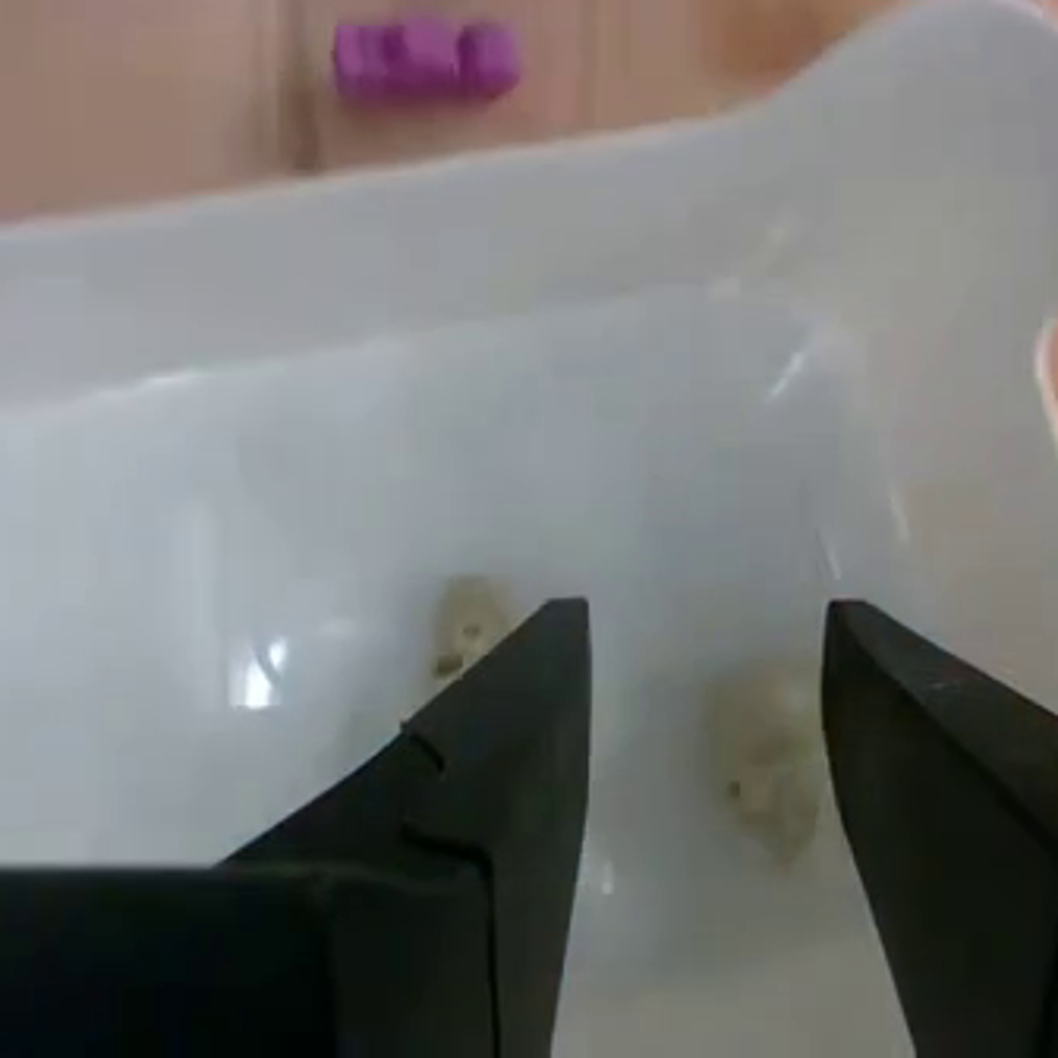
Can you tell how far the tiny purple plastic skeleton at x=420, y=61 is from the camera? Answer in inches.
About 7.4 inches from the camera.
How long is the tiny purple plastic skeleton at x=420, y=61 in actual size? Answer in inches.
It's about 1.3 inches long.
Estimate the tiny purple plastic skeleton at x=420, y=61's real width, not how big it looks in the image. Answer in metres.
Probably around 0.015 metres.
